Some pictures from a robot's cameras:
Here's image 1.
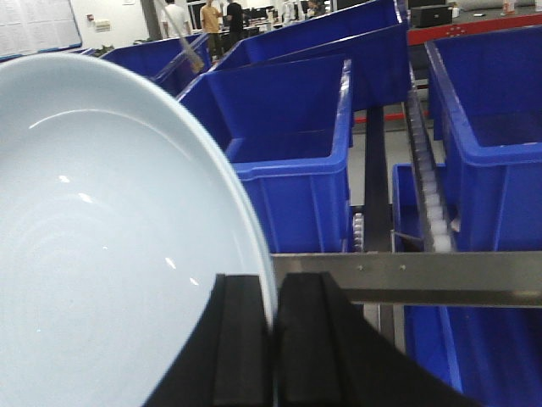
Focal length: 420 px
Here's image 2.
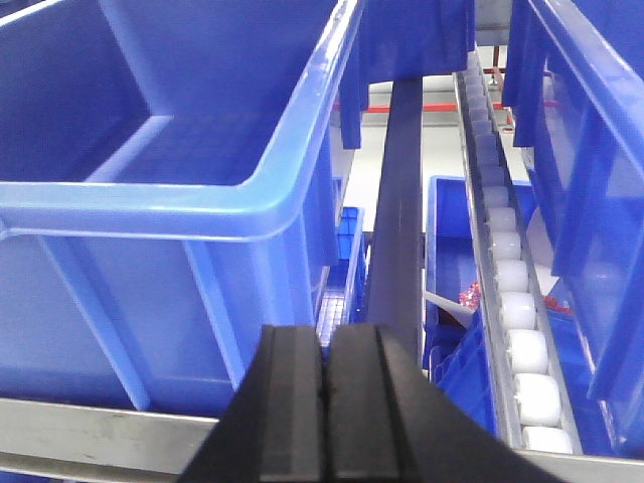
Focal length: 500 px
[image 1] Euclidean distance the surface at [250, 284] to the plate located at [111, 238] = 7.5 cm
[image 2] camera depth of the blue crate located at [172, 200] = 19.4 cm
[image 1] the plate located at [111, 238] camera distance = 15.8 cm
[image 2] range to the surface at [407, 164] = 49.6 cm
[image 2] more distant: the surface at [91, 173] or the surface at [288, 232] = the surface at [91, 173]
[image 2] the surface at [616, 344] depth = 24.8 cm
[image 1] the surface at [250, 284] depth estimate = 10.6 cm
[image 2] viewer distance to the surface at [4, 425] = 31.7 cm
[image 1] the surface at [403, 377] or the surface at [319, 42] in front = the surface at [403, 377]
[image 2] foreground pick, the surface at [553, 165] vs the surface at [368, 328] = the surface at [368, 328]
